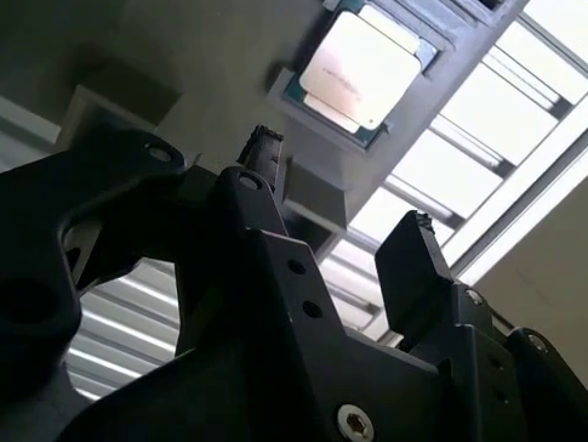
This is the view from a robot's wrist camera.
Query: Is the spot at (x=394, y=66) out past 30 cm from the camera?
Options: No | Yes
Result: No
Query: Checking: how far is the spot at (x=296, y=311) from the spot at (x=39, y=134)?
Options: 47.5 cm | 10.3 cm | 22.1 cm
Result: 22.1 cm
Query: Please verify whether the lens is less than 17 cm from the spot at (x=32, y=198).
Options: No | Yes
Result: Yes
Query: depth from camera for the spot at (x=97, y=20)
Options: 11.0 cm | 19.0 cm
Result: 19.0 cm
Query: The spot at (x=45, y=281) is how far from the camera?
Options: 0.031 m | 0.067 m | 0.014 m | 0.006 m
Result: 0.067 m
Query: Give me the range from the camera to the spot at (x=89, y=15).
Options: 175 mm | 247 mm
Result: 175 mm
